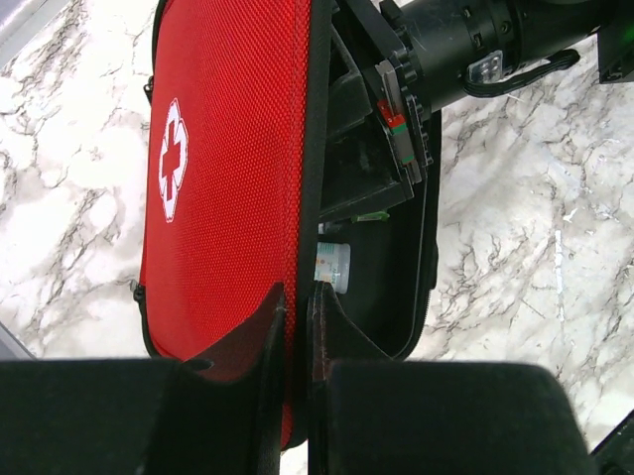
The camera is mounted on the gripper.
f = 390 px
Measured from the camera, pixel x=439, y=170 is 315 millimetres away.
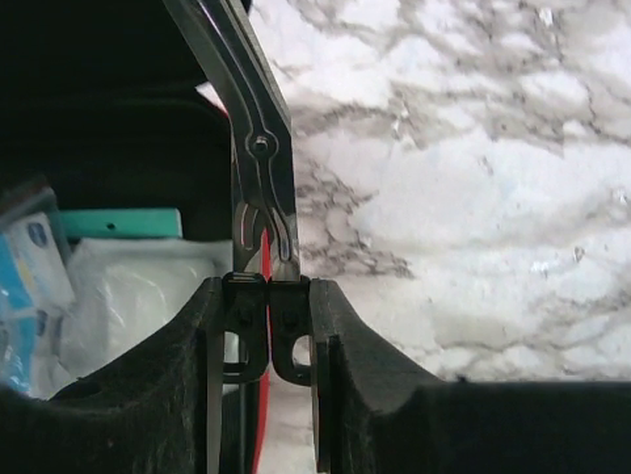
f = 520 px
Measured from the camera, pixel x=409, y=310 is 326 millimetres away.
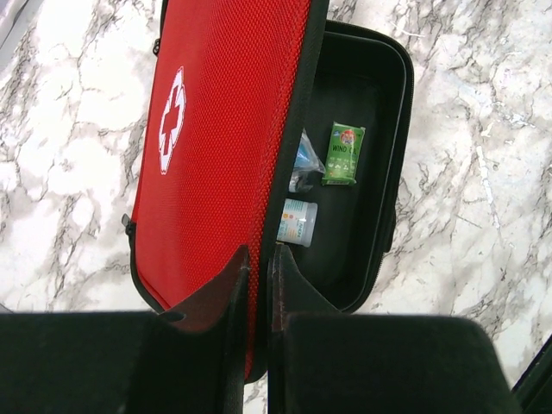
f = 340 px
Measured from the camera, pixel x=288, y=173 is 130 millimetres away.
